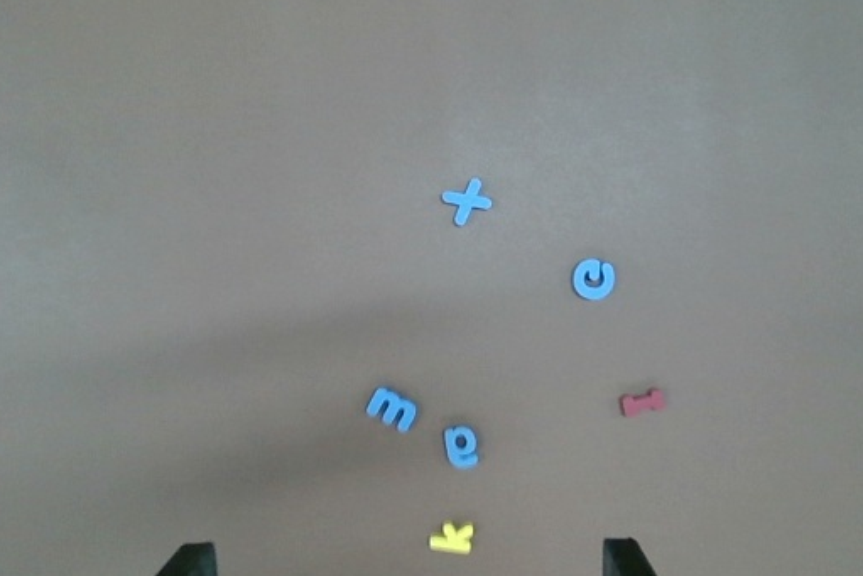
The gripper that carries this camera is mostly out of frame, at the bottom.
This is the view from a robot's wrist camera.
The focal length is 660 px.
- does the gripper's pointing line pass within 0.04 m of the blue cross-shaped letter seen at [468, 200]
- no
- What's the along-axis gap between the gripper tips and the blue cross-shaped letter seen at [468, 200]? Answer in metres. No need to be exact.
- Approx. 0.35 m.
